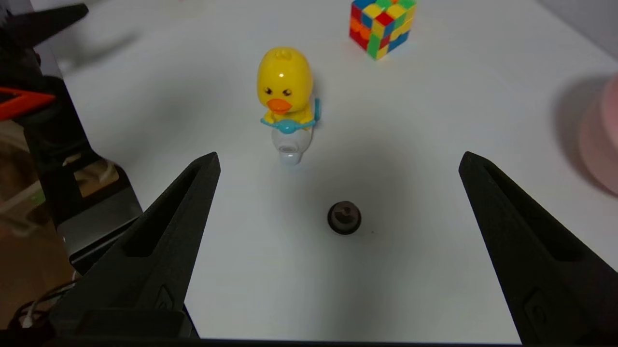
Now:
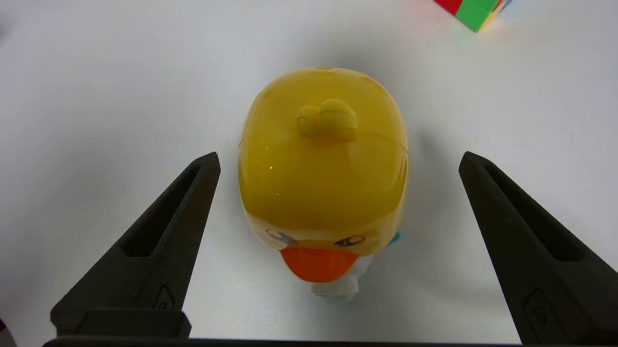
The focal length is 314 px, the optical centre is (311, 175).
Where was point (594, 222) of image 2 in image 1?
[419, 148]
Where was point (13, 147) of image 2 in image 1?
[136, 91]
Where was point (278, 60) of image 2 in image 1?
hidden
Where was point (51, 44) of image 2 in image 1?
[161, 44]
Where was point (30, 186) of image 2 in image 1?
[143, 109]
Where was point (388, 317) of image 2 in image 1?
[314, 180]
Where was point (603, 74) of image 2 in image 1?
[435, 85]
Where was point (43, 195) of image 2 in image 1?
[149, 114]
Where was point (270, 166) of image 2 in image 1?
[267, 68]
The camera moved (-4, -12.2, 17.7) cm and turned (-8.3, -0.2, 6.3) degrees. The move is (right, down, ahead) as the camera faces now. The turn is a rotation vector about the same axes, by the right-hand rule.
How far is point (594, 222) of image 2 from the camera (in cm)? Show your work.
Match in image 1: (419, 148)
Lens distortion: small
Without the rotation = (419, 148) rotated by (8.3, 0.2, -6.3) degrees = (417, 89)
Parallax in x = 417 − 594 = -177 px
Pixels from centre = 417 − 311 = 106 px
Depth = (focal length × move right − pixels from centre × move ahead) / parallax = (314 × (-4) − 106 × 17.7) / (-177) = (-1256 − 1876.2) / (-177) = -3132.2 / (-177) = 17.7 cm
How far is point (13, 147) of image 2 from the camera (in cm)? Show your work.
Match in image 1: (136, 91)
Lens distortion: small
Without the rotation = (136, 91) rotated by (8.3, 0.2, -6.3) degrees = (118, 61)
Parallax in x = 118 − 13 = 105 px
Pixels from centre = 118 − 311 = -193 px
Depth = (focal length × move right − pixels from centre × move ahead) / parallax = (314 × (-4) − (-193) × 17.7) / 105 = (-1256 − (-3416.1)) / 105 = 2160.1 / 105 = 20.6 cm
